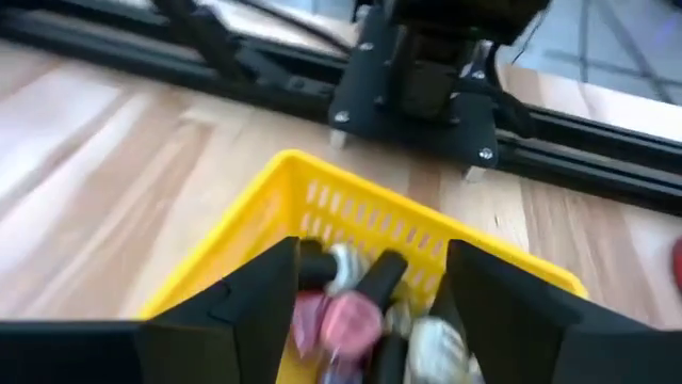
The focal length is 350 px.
Operator: In the end effector's frame, what displacement reaches the black cap @ column 377, row 284? [cm] Return JSON. Use signs: + is right and up and forward.
Robot: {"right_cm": 0.6, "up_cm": -4.0, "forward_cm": 4.0}
Operator: Teleop check: in the wrist view, should I jog up or down to line up with the nail polish bottle @ column 354, row 316, and how far? [cm] Return JSON. Use signs: + is up.
Robot: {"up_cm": -4.7}
Operator: Is the fingertip distance to the yellow basket @ column 306, row 198 shorter than 4 cm? Return JSON.
Robot: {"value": false}
Operator: what is distance of the nail polish bottle @ column 354, row 316 to the camera
[cm] Return JSON.
Robot: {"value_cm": 15.0}
